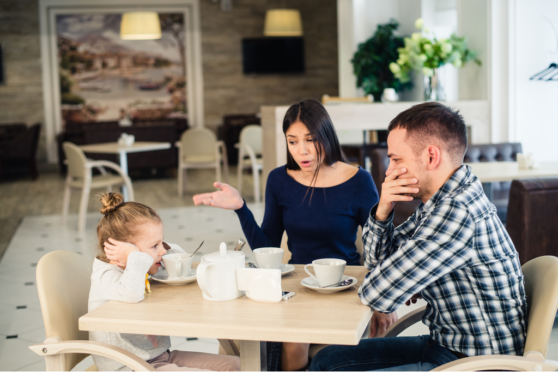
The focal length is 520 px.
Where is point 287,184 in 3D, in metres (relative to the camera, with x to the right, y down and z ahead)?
(0.03, -0.01, 2.05)

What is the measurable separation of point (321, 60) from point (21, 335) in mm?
9538

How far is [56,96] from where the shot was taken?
10477mm

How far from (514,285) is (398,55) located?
619 centimetres

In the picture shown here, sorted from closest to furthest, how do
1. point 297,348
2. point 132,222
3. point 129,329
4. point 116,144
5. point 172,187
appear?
point 129,329
point 132,222
point 297,348
point 116,144
point 172,187

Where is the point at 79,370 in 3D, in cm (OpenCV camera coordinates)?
(-94, 87, 243)

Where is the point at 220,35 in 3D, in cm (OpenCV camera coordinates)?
(-125, -321, 1101)

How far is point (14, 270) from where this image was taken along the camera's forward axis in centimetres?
410

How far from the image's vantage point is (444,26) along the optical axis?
6699 mm

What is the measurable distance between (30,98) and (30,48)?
0.99 m

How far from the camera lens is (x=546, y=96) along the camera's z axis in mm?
4285

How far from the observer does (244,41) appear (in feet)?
35.9

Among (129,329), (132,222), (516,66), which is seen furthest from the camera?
(516,66)

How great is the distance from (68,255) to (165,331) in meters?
0.57

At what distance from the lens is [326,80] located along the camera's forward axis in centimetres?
1148

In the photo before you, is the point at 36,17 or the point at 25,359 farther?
the point at 36,17

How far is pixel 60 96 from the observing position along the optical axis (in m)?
10.5

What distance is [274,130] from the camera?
160 inches

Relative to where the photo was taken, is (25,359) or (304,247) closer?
(304,247)

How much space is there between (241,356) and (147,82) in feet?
33.3

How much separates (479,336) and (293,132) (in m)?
0.98

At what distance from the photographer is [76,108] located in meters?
10.6
